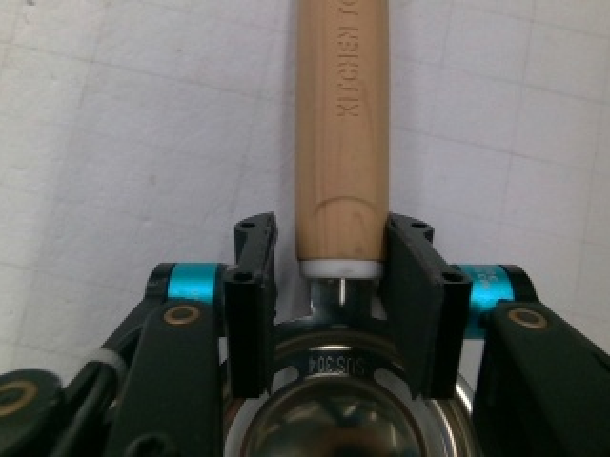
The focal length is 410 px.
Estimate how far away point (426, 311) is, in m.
0.070
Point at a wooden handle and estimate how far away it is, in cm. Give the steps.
Location: (342, 82)
Edges: (298, 130), (387, 130)
Apparent size = 387 - 298 = 89 px
Actual size ~ 1.9 cm
Distance = focal length * actual size / apparent size = 410 * 1.9 / 89 = 8.8 cm
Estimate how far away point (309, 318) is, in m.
0.087
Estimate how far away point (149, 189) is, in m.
0.108
